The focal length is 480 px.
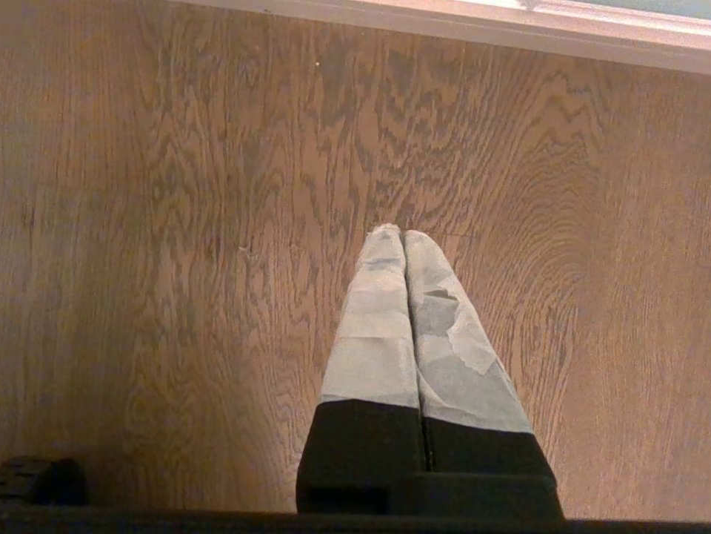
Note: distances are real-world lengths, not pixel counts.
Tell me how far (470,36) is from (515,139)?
13.3 centimetres

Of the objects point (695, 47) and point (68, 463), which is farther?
point (68, 463)

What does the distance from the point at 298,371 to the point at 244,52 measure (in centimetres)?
39.4

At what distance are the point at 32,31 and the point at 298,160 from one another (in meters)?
0.349

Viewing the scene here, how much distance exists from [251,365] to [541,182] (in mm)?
427

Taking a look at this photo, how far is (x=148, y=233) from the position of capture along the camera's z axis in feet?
1.909

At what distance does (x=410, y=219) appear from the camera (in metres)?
0.585

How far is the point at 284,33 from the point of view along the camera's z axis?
0.565m

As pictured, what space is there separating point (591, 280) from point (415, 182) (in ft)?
0.842

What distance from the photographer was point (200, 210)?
0.581 m

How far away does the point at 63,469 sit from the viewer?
1.882ft

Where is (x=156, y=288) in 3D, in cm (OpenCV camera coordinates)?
(-24.6, 2.7, 58.8)

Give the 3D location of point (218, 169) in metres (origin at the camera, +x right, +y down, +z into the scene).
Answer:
(-0.166, -0.118, 0.577)

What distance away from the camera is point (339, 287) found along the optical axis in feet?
1.942

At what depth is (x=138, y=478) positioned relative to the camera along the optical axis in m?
0.606

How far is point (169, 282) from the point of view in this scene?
58.7 cm

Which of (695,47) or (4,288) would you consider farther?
(4,288)

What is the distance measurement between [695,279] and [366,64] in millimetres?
497

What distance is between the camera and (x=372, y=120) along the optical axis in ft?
1.889

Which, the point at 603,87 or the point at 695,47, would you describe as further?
the point at 603,87

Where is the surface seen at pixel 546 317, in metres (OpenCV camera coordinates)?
(0.243, 0.064, 0.603)
